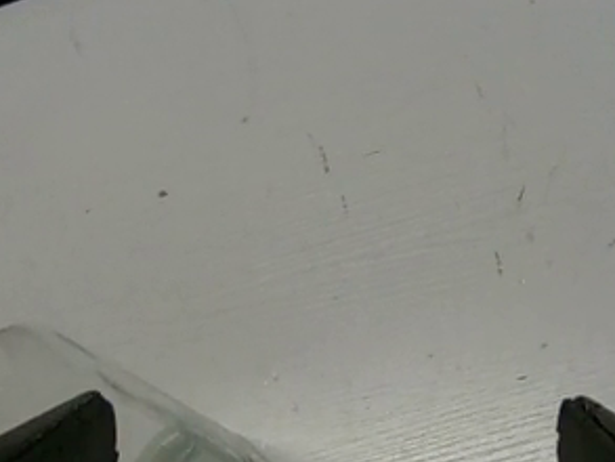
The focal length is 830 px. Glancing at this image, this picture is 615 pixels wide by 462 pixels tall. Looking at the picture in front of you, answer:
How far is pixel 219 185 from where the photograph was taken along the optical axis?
54.5 cm

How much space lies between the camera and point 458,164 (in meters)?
0.50

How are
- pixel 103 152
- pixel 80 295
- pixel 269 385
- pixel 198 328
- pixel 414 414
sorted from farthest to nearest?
pixel 103 152 → pixel 80 295 → pixel 198 328 → pixel 269 385 → pixel 414 414

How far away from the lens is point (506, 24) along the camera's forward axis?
53.1 centimetres

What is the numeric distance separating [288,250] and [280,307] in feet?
0.12

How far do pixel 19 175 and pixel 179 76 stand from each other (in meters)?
0.13

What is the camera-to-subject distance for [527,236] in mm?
460

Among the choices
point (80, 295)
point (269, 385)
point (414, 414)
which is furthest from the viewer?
point (80, 295)

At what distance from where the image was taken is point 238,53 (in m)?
0.59

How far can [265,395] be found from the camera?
46.7 centimetres

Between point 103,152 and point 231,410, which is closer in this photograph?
point 231,410

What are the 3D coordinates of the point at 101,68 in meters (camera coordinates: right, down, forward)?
(-0.148, -0.117, 0.626)

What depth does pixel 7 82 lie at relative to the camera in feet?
2.13

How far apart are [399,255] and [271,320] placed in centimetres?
8.5

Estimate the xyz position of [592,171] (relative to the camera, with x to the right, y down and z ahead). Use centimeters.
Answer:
(16.4, -3.4, 46.6)

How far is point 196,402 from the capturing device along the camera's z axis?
1.572 feet

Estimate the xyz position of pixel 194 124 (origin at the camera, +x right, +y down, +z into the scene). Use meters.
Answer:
(-0.075, -0.070, 0.574)

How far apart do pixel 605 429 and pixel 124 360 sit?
422 mm

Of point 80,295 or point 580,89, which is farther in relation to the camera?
point 80,295

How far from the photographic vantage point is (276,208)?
0.52 m

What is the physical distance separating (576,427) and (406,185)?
37.2 centimetres

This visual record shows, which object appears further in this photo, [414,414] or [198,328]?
[198,328]

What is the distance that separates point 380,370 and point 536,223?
121 millimetres
